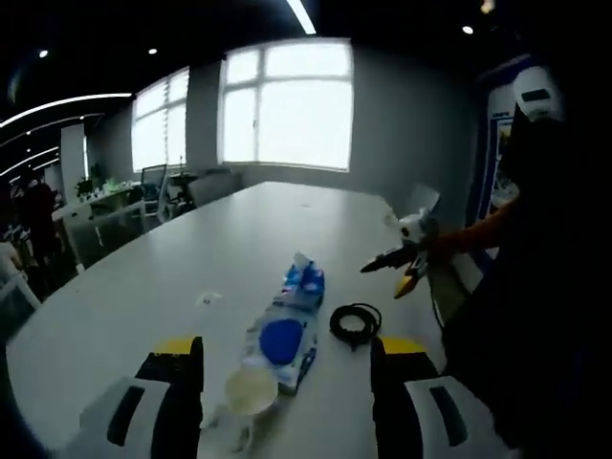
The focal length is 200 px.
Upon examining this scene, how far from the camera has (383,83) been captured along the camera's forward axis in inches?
58.95

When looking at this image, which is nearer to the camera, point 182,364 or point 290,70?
point 182,364

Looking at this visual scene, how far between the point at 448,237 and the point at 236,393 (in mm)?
507

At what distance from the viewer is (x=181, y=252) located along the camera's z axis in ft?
2.14

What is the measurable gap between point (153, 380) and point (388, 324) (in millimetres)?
458

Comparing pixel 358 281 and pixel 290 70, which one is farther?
pixel 290 70

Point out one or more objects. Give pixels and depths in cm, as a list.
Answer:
- cup [251,390]: 21.3 cm

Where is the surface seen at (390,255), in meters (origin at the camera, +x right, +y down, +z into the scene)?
(0.223, 0.030, 0.443)

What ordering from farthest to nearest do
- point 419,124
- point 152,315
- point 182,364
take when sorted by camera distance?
point 419,124
point 152,315
point 182,364

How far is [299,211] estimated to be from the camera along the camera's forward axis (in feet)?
3.39

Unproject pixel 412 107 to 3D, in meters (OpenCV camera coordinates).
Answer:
(1.209, -1.409, 1.498)

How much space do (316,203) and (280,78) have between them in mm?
1993

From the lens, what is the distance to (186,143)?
269.9 centimetres

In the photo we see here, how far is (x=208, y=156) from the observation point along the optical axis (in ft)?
8.73

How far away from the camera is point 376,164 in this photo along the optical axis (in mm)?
1930

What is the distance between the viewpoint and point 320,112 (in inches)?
77.77

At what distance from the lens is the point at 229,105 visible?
2.31 m

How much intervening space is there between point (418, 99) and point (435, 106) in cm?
20.6
